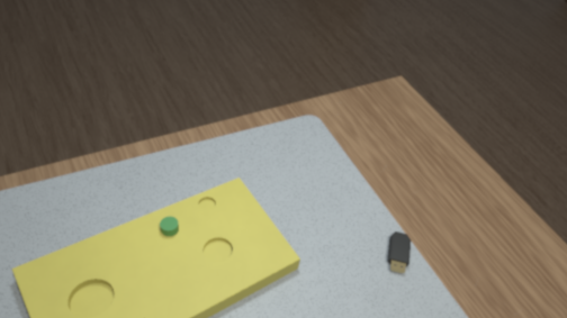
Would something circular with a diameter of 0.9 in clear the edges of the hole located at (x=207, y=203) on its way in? no
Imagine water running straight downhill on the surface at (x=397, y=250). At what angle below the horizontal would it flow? 2 deg
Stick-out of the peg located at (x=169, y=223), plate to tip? 0.4 in
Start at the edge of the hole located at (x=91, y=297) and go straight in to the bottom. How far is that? 0.3 in
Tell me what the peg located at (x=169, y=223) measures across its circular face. 0.6 in
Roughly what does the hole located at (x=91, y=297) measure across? 1.3 in
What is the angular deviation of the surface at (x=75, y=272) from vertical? 90 deg
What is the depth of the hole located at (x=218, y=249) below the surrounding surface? 0.2 in
